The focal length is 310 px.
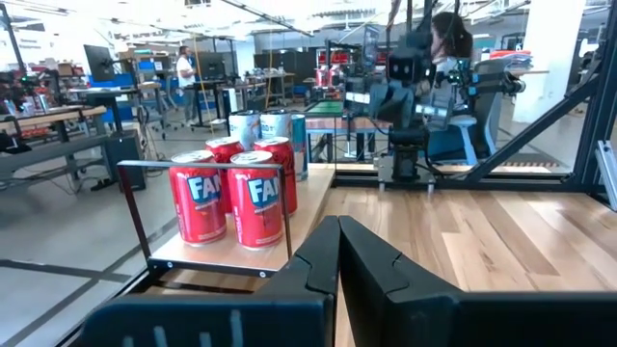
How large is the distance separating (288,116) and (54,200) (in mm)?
3746

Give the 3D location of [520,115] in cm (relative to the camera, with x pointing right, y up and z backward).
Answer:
(270.1, 78.6, -398.8)

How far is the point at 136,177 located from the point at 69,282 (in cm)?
166.9

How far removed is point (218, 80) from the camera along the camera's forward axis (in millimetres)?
4691

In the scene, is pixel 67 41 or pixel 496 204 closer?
pixel 496 204

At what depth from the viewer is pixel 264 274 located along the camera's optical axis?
38.0cm

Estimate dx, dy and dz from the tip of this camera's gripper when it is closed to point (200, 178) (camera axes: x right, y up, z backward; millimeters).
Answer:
(-155, 16, -298)

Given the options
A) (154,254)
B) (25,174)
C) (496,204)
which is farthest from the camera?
(25,174)

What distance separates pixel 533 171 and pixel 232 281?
29.28 inches

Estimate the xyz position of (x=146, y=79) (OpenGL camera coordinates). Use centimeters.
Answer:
(-250.9, 147.3, -472.5)

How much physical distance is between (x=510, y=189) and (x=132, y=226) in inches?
107.36

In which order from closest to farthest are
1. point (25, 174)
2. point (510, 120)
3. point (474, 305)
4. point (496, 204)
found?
point (474, 305) → point (496, 204) → point (25, 174) → point (510, 120)

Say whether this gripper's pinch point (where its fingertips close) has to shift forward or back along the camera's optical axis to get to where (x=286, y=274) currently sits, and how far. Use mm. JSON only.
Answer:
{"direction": "back", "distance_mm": 44}

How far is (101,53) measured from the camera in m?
3.945

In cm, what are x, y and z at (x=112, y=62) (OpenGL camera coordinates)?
(-262.6, 150.9, -409.2)

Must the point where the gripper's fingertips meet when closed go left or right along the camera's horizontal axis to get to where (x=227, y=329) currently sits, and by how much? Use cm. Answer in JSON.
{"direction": "left", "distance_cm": 2.0}

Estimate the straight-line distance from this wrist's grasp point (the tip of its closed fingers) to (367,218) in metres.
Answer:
0.498

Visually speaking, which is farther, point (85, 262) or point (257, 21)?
point (257, 21)

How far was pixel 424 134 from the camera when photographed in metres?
0.681

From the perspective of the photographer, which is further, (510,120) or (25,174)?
(510,120)

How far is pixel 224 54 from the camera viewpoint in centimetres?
463.2

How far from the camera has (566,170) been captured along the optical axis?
0.725 metres

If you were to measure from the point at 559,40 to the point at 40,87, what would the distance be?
18.873 ft

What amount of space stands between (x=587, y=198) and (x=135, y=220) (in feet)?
2.692

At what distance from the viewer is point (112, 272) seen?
197.2 cm

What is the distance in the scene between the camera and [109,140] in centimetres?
330.8

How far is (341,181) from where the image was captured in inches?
29.95
